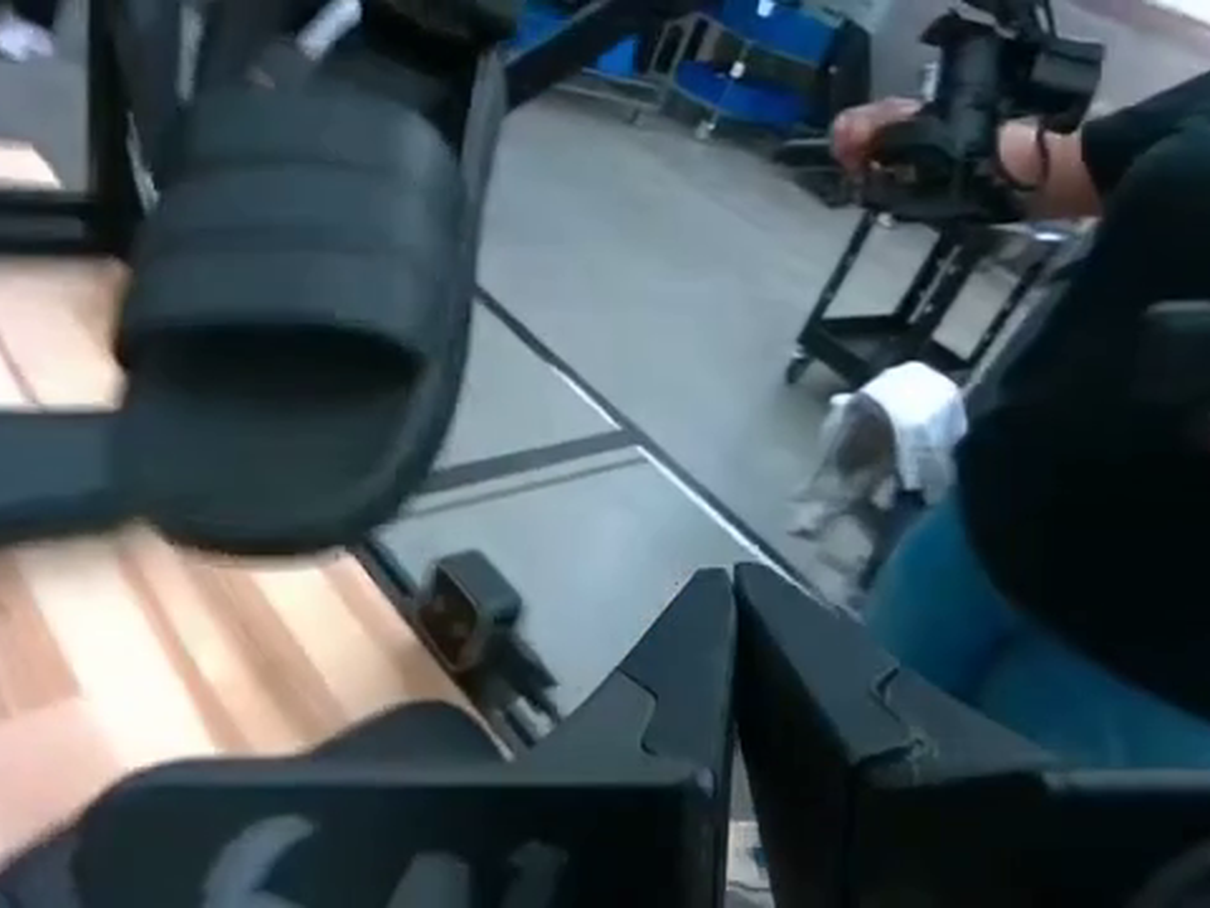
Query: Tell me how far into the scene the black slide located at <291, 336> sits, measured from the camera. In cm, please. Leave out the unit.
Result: 23.4
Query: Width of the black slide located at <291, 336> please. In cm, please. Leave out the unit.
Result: 9.5
